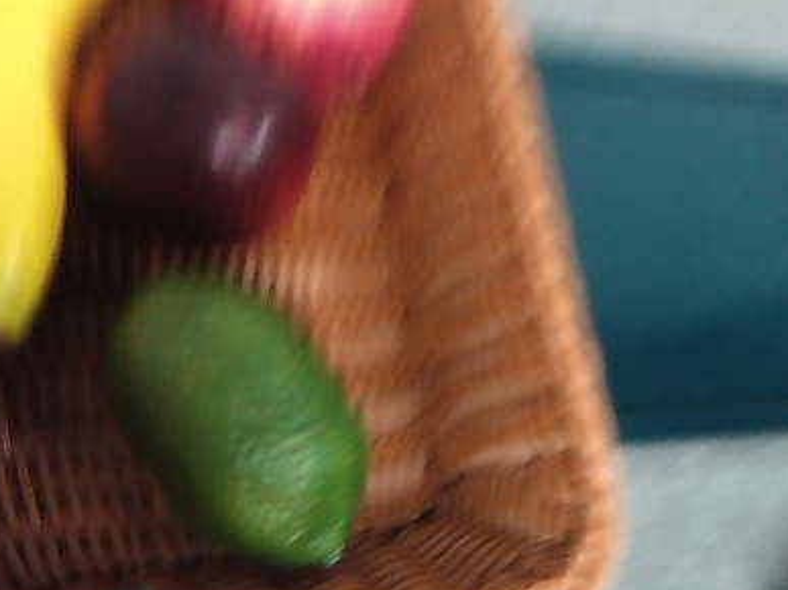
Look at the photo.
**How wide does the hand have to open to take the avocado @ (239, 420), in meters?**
0.052 meters

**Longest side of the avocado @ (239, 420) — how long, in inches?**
3.4 inches

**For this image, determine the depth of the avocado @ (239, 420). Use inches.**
9.1 inches

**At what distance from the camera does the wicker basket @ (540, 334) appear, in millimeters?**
267 millimeters

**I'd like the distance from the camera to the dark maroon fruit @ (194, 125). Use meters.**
0.237 meters

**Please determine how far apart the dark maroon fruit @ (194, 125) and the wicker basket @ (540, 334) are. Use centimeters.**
10.8 centimeters

